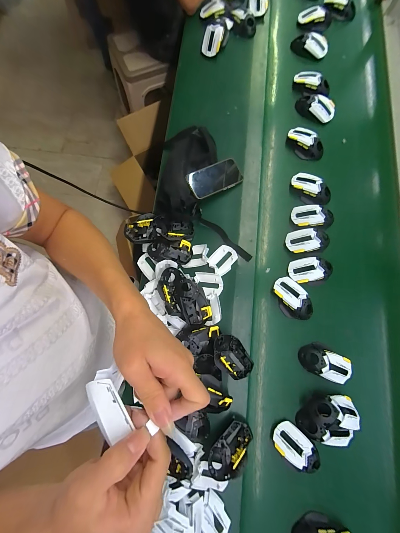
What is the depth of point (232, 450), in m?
0.467
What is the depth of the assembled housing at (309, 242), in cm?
59.3
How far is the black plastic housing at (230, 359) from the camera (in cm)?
53.0
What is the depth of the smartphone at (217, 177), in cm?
62.7
